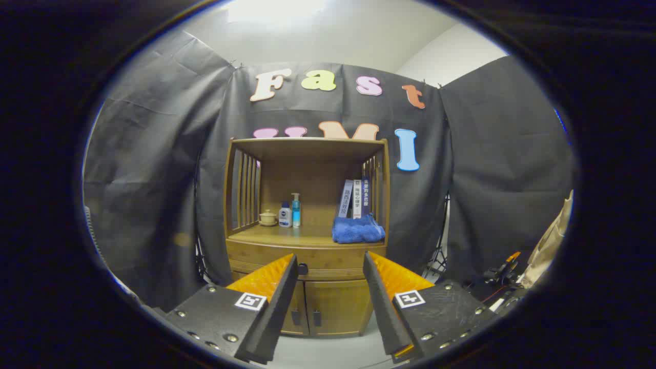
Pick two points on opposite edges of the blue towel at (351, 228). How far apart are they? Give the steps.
Real size: about 16.8 cm
Opposite edges: (332, 230), (382, 227)
Apparent size = sqrt((382 - 332)^2 + (230 - 227)^2) = 50 px
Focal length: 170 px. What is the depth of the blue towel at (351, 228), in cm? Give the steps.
Distance from the camera = focal length * real size / apparent size = 170 * 16.8 / 50 = 57.1 cm
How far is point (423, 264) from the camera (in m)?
1.027
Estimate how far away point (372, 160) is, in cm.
70.0
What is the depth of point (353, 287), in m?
0.489
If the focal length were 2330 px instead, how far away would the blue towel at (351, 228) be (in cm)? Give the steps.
Distance from the camera = focal length * real size / apparent size = 2330 * 16.8 / 50 = 782.9 cm
